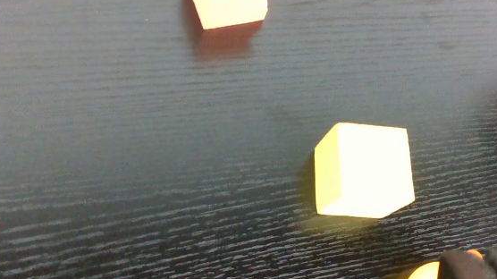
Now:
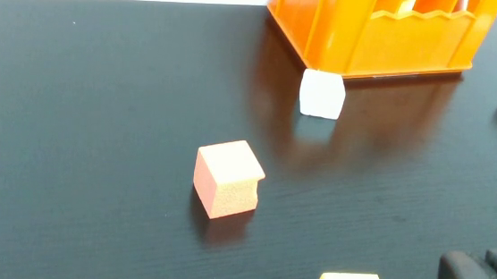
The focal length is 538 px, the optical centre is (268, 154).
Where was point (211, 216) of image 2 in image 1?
[205, 26]
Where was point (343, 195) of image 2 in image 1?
[380, 7]
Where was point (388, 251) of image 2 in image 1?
[424, 88]
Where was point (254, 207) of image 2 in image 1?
[262, 17]
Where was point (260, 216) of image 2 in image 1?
[269, 30]
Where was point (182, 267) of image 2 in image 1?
[165, 92]
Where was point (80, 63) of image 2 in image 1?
out of view
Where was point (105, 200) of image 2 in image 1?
out of view
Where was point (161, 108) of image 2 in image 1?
out of view
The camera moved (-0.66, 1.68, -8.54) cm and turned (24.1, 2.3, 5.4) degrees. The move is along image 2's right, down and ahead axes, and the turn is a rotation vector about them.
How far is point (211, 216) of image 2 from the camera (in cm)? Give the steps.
Match in image 1: (205, 26)
Lens distortion: small
Without the rotation = (205, 26) rotated by (-24.1, -2.3, -5.4) degrees = (182, 263)
Disparity in y = 263 - 216 = 47 px
Pixels from centre = 263 - 154 = 109 px
Depth = (focal length * move down - pixels from centre * move ahead) / disparity = (538 * 1.68 - 109 * (-8.54)) / 47 = (903.84 - (-930.86)) / 47 = 1834.7 / 47 = 39.0 cm
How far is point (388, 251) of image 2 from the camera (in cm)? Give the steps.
Match in image 1: (424, 88)
Lens distortion: small
Without the rotation = (424, 88) rotated by (-24.1, -2.3, -5.4) degrees = (409, 305)
Disparity in y = 305 - 251 = 54 px
Pixels from centre = 305 - 154 = 151 px
Depth = (focal length * move down - pixels from centre * move ahead) / disparity = (538 * 1.68 - 151 * (-8.54)) / 54 = (903.84 - (-1289.54)) / 54 = 2193.38 / 54 = 40.6 cm
